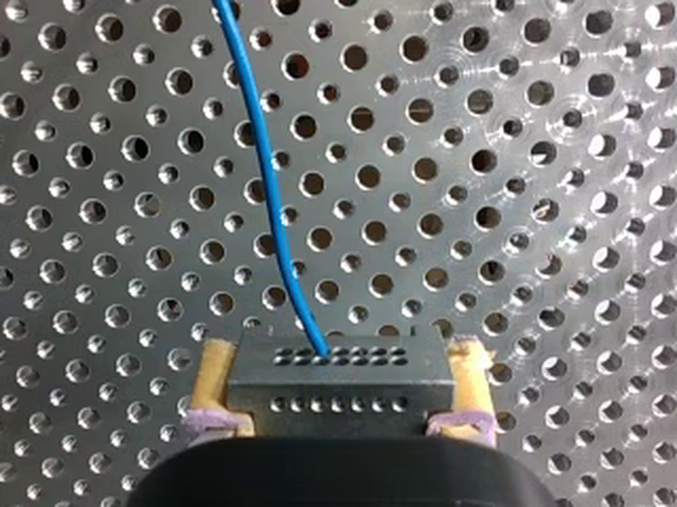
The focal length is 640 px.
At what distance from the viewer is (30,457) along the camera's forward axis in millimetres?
249

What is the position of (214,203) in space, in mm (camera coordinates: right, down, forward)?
(-44, -17, 224)

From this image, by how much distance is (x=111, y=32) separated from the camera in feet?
0.704

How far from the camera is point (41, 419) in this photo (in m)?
0.249

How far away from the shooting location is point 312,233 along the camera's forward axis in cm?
22.6

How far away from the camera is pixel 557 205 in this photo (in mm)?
217

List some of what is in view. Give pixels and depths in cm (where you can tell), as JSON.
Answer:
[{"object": "connector", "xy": [339, 381]}, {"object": "perforated bench", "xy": [572, 212], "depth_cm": 21.6}, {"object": "blue cable", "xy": [269, 191]}]

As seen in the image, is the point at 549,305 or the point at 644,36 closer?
the point at 644,36

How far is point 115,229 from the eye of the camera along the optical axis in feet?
0.749

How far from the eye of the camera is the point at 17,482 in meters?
0.252

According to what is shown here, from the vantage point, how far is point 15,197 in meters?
0.226

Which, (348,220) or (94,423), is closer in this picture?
(348,220)

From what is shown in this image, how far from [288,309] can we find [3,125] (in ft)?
0.382

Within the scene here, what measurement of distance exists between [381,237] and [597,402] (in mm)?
98

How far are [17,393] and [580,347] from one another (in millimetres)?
211

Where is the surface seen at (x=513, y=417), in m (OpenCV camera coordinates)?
(0.065, 0.061, 0.238)

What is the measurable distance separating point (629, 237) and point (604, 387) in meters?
0.055

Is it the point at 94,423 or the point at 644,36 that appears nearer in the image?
the point at 644,36
